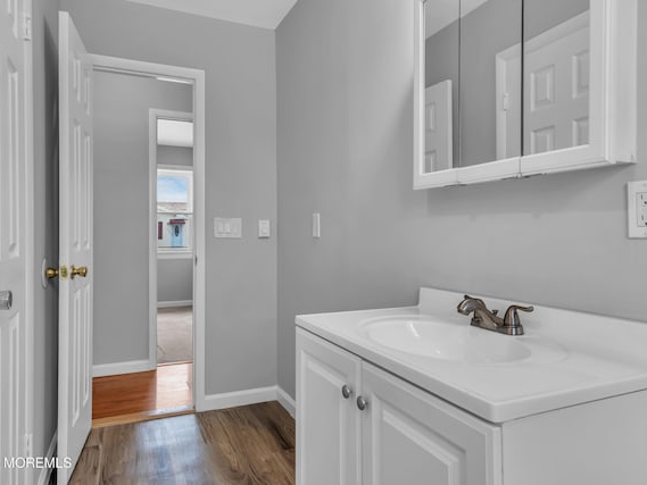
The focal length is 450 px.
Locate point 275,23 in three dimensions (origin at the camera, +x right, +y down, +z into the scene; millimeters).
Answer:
(-308, -1414, 2915)

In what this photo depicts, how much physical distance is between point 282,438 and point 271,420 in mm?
263

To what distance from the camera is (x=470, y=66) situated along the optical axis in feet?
4.56

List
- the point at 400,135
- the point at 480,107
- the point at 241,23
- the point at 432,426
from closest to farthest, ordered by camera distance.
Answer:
1. the point at 432,426
2. the point at 480,107
3. the point at 400,135
4. the point at 241,23

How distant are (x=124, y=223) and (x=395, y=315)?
9.07 feet

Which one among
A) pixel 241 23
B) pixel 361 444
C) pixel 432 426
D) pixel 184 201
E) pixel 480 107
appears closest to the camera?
pixel 432 426

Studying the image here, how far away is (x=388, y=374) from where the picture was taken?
942 mm

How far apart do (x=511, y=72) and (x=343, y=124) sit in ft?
3.31

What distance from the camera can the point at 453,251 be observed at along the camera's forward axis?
150 centimetres

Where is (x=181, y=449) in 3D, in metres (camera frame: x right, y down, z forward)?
(-0.71, 1.03, 2.26)

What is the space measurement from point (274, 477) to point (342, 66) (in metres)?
1.91

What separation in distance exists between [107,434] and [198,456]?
616 mm

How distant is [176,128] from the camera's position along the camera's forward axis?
570cm

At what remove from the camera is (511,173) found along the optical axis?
120 centimetres

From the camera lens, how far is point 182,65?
109 inches

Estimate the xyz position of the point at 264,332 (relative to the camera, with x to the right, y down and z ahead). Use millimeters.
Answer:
(-388, 590, 2969)

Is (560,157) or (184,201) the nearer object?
(560,157)

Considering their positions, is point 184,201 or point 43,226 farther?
point 184,201

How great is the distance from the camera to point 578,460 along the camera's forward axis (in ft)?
2.43

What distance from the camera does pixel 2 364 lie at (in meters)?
1.23

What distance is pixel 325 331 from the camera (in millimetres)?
1192

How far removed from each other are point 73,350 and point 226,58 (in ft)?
6.36
